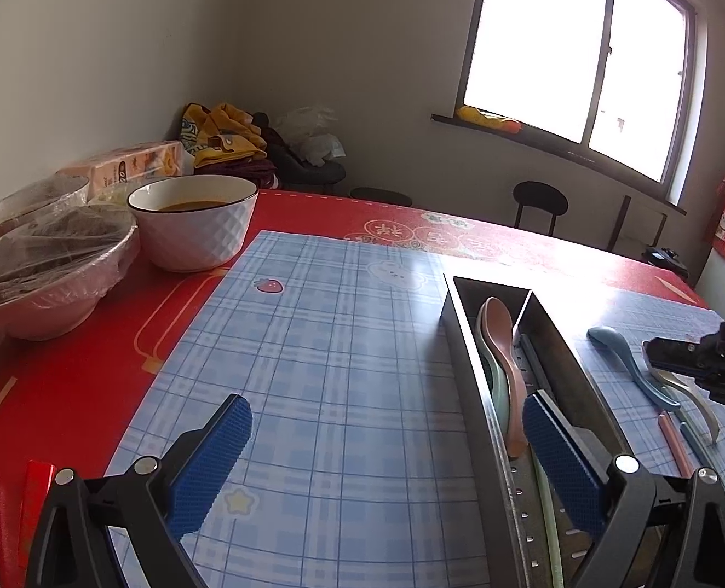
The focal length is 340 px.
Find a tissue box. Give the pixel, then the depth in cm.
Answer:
(130, 167), 45.7 cm

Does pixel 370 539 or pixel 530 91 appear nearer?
pixel 370 539

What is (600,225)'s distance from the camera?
1.306m

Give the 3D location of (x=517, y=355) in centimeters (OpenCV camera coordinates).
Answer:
(13.3, 5.4, 26.7)

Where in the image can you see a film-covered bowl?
[48, 274]

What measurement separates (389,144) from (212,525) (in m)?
1.278

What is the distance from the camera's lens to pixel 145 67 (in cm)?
52.5

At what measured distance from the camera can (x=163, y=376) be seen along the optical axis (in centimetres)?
19.6

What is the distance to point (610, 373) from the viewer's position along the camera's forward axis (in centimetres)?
25.6

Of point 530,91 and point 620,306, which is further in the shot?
point 530,91

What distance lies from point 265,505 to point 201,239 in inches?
9.31

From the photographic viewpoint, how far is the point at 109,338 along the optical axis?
0.213 metres

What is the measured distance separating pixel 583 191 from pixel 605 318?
4.010 ft

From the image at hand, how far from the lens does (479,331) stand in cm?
25.6

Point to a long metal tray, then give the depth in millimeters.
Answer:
[461,339], 227 millimeters

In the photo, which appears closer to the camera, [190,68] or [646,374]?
[646,374]

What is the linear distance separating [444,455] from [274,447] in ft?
0.321

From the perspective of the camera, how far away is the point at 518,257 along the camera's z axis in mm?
482

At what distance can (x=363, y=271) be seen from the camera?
366 millimetres

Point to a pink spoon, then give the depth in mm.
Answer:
[501, 342], 245 mm

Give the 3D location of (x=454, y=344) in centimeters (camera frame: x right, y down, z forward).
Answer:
(7.0, 3.9, 24.9)
